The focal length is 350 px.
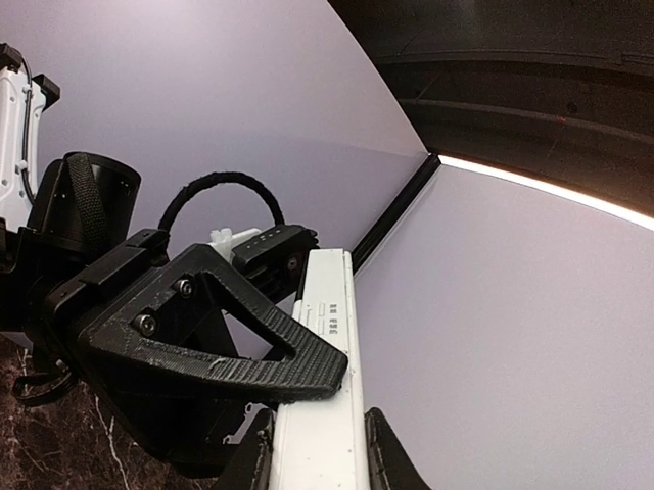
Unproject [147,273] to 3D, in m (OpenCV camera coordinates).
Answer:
(-0.064, 0.010, 0.121)

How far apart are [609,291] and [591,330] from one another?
8.1 centimetres

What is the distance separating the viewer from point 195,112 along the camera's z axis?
0.580 meters

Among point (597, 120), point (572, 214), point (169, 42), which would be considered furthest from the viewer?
point (597, 120)

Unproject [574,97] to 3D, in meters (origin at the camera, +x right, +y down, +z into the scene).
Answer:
(1.790, -1.032, 1.829)

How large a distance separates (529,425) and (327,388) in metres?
0.546

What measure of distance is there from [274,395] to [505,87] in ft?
9.679

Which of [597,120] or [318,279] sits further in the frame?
[597,120]

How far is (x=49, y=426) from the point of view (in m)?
0.400

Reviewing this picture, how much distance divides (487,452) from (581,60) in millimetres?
2373

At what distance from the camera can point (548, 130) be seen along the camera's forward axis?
2.133 meters

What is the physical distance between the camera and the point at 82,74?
44.8 cm

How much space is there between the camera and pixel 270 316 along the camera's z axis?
0.113m

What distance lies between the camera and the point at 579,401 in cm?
40.8

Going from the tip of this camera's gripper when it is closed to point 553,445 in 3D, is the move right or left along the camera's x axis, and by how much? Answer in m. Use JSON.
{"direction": "right", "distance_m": 0.367}

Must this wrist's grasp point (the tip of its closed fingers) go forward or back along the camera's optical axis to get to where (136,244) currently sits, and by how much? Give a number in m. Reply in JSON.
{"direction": "forward", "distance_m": 0.037}

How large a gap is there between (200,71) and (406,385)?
69.8 centimetres

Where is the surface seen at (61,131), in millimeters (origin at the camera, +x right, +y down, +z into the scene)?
(-434, -195, 463)

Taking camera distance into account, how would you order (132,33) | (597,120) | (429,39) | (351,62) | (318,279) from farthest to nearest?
(429,39) → (597,120) → (351,62) → (132,33) → (318,279)

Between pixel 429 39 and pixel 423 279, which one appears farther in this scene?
pixel 429 39

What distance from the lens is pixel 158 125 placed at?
0.553 metres

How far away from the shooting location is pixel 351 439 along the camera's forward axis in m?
0.083

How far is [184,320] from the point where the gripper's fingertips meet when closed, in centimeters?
5.8

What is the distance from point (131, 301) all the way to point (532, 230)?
0.738 meters

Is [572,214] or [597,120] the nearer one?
[572,214]

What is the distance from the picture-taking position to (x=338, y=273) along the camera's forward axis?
0.162m

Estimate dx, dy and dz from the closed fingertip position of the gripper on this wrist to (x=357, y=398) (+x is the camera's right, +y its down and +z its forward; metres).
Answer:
(0.011, -0.007, 0.002)
